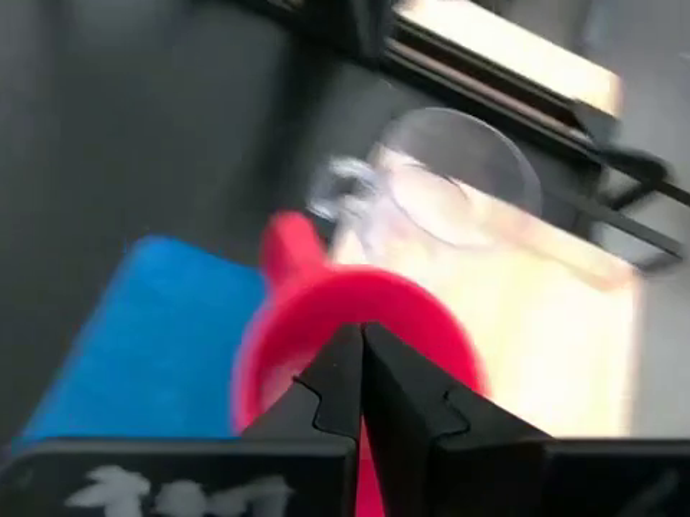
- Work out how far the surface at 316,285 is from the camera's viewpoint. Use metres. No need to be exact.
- 0.17m.
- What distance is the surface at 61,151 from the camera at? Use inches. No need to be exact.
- 16in.
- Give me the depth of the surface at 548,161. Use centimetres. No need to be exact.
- 56cm.
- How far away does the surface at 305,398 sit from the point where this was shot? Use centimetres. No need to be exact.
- 7cm.
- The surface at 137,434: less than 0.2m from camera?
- No.
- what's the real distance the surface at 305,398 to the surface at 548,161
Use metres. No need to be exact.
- 0.57m.
